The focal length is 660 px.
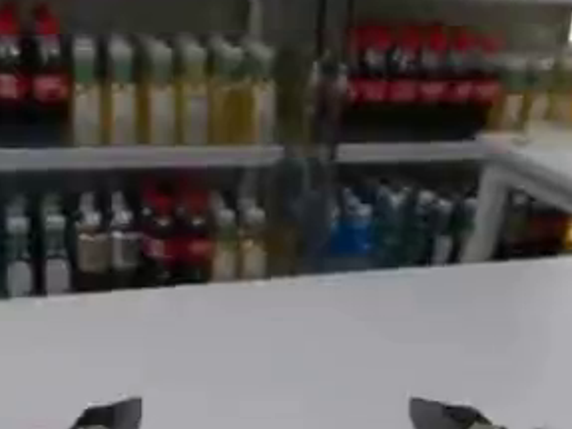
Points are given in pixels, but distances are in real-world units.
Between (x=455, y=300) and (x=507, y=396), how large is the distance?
0.154 meters

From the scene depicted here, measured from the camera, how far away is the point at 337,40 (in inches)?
49.22

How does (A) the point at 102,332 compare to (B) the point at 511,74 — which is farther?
(B) the point at 511,74

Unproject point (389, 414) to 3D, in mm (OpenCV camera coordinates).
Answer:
(73, 141, 464)

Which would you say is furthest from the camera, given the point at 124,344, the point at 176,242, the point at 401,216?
the point at 401,216

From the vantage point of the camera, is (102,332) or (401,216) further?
(401,216)

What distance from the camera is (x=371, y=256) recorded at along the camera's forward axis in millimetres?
1584

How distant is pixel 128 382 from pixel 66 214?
0.984m

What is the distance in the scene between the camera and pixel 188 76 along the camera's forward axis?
1.328 m

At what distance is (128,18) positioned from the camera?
5.110 feet

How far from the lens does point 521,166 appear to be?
1284mm

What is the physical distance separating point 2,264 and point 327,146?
0.702 metres

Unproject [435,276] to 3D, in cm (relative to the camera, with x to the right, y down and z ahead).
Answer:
(15.4, 6.5, 69.2)

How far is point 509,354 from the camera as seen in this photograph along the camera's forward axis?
560mm

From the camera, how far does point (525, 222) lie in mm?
1710

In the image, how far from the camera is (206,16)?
5.346 ft

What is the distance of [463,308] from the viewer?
630 millimetres

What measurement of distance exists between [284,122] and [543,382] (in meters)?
0.968

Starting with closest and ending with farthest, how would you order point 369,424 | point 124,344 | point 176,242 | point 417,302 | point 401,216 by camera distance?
1. point 369,424
2. point 124,344
3. point 417,302
4. point 176,242
5. point 401,216

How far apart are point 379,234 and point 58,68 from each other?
2.636 feet

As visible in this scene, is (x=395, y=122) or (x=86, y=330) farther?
(x=395, y=122)

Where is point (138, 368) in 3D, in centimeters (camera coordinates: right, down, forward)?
(-11.1, 11.5, 48.2)

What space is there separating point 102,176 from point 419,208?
0.753 meters
